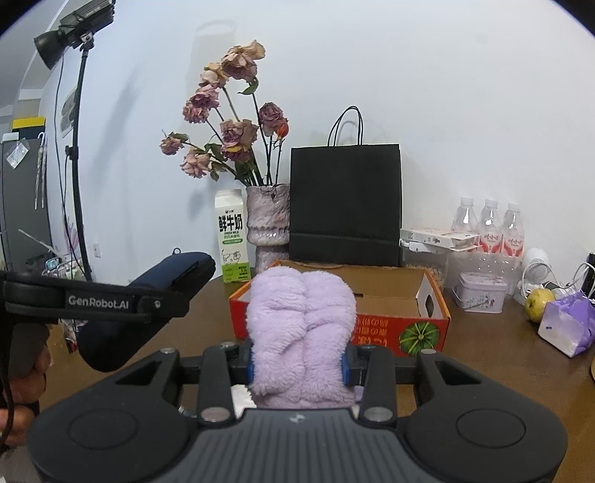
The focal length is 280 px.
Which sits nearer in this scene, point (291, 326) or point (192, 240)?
point (291, 326)

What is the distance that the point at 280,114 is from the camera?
0.504 meters

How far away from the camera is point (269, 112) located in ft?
1.659

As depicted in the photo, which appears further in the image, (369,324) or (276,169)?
(276,169)

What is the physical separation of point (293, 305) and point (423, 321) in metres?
0.280

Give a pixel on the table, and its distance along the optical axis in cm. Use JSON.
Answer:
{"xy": [483, 357], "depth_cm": 33.9}

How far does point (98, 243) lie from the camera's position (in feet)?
4.331

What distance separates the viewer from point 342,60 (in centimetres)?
56.6

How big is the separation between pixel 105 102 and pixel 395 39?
4.691ft

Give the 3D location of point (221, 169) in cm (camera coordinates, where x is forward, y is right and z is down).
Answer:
(63.1, -19.0, -24.1)

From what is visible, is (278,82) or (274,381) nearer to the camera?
(274,381)

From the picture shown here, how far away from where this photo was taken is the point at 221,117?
29.25 inches

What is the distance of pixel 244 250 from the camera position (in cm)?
68.6

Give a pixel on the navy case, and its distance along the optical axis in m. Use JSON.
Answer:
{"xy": [149, 301], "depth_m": 0.133}

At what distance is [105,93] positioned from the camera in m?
0.998

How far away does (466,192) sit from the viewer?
0.547 meters

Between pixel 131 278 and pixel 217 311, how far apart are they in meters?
0.972

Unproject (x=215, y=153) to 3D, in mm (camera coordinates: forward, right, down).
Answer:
(653, -215, -297)

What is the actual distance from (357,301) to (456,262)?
0.245 meters
